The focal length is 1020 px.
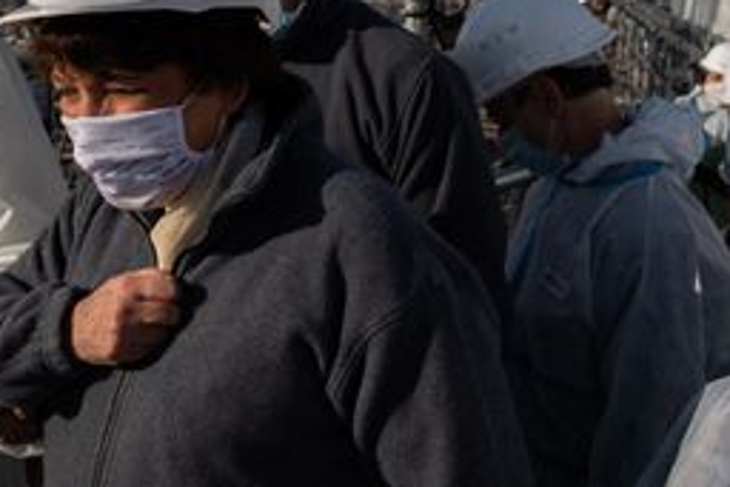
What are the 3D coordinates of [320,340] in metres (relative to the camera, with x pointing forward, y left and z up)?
(1.36, 0.06, -0.12)

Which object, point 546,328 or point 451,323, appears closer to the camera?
point 451,323

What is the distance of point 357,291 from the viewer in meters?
1.34

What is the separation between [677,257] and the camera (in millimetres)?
2277

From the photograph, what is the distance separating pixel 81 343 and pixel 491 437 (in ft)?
1.93

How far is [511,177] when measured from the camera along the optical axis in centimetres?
415

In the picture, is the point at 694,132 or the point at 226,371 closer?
the point at 226,371

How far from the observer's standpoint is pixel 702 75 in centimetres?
781

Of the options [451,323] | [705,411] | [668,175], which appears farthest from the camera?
[668,175]

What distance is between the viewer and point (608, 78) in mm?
2613

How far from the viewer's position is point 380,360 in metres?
1.33

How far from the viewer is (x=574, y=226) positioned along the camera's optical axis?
2448 mm

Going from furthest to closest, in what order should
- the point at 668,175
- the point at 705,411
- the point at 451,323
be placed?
the point at 668,175, the point at 705,411, the point at 451,323

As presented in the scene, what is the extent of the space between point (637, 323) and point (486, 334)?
3.06ft

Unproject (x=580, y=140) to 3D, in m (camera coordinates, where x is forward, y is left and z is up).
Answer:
(2.57, -0.53, 0.26)

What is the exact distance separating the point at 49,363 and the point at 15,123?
0.72 meters

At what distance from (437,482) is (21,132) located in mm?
1175

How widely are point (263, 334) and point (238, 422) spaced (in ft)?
0.39

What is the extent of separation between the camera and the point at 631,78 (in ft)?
43.1

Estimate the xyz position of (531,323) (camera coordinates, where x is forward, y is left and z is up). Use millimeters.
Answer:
(2487, -389, -182)

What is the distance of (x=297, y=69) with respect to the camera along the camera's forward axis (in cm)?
234

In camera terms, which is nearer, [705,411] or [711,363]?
[705,411]

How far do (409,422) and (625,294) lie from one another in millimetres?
1074
